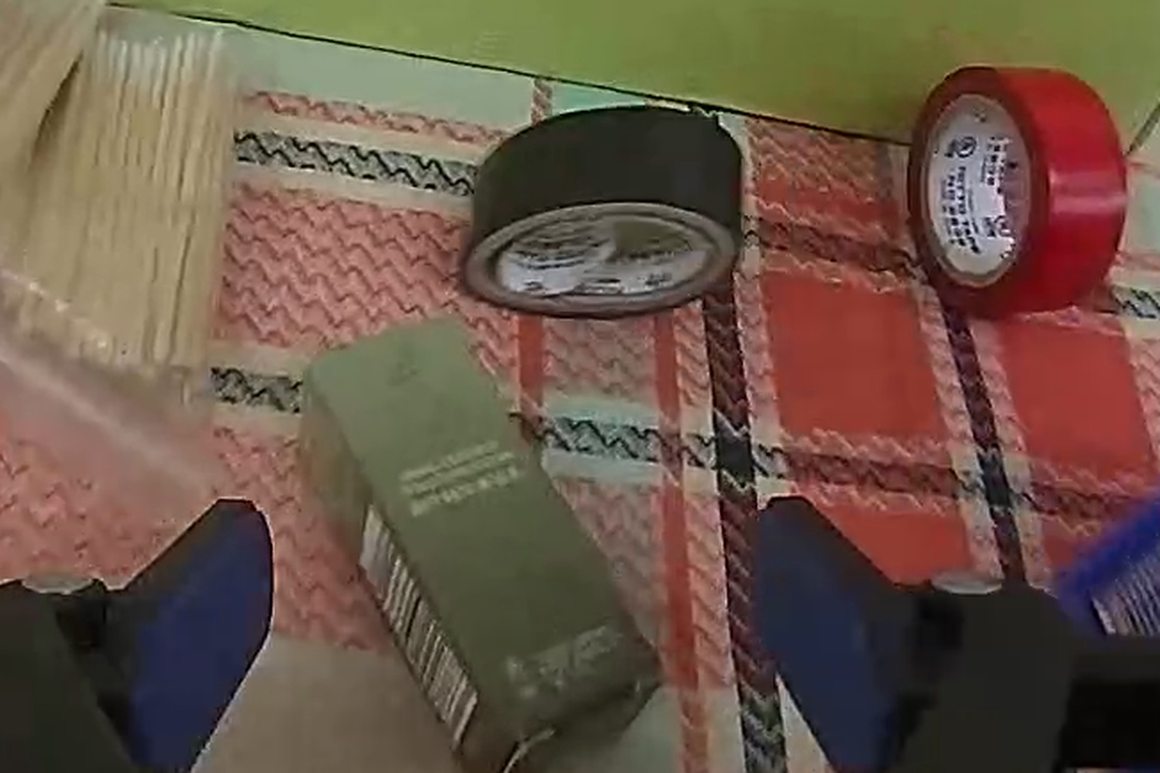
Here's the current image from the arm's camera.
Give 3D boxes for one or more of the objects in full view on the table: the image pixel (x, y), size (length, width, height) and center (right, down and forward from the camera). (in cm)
- black tape roll: [617, 211]; [4.0, 1.9, 3.1]; [0.3, -2.6, 21.3] cm

